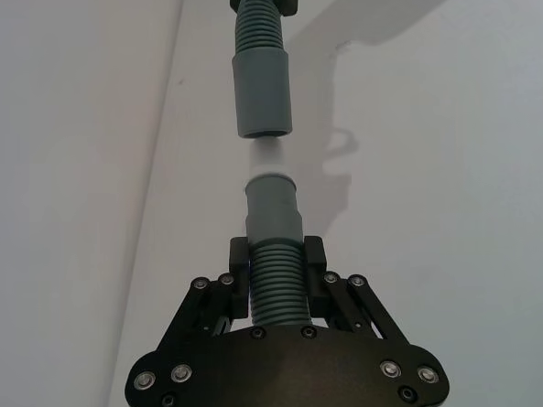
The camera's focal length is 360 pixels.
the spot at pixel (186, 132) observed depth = 487 mm
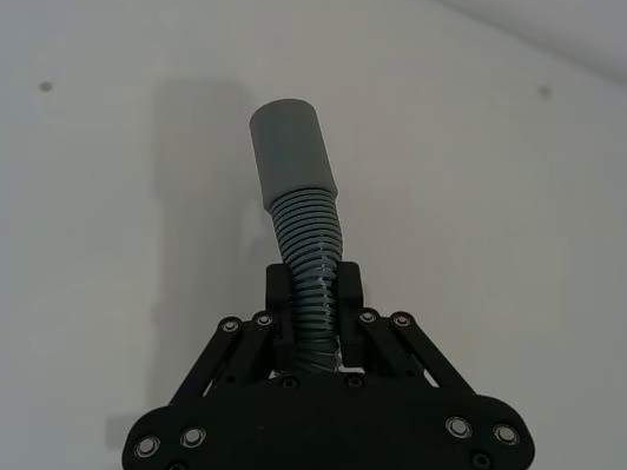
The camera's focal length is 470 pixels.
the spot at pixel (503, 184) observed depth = 232 mm
